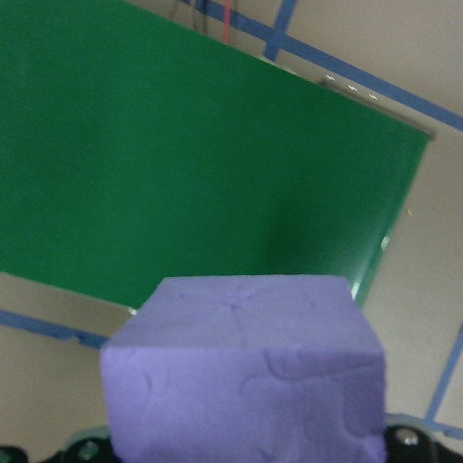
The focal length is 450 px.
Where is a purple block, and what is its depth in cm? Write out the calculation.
Pixel: (239, 370)
Edge pixels: (102, 369), (384, 369)
Size in pixels = 384 − 102 = 282 px
Actual size ≈ 6.5 cm
Depth = focal length × actual size / size in pixels = 450 × 6.5 / 282 = 10.4 cm
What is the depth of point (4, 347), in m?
0.303
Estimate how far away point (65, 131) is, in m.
0.226
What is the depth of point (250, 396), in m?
0.106
